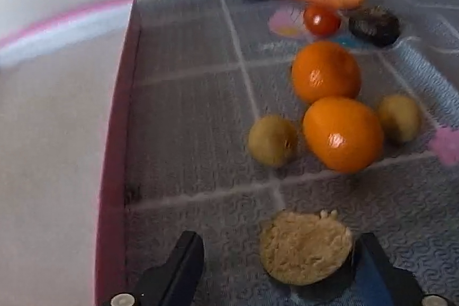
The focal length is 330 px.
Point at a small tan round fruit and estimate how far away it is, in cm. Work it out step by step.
Location: (272, 138)
Edge pixels: (250, 129), (296, 152)
Apparent span = √((296 − 250)² + (152 − 129)²) = 51 px
Physical span ≈ 2.3 cm
Depth = focal length × physical span ÷ apparent span = 330 × 2.3 ÷ 51 = 14.9 cm
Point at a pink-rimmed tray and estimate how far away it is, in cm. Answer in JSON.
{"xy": [8, 219], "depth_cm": 13.1}
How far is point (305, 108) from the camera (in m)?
0.190
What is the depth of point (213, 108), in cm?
19.0
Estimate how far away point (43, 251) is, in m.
0.121
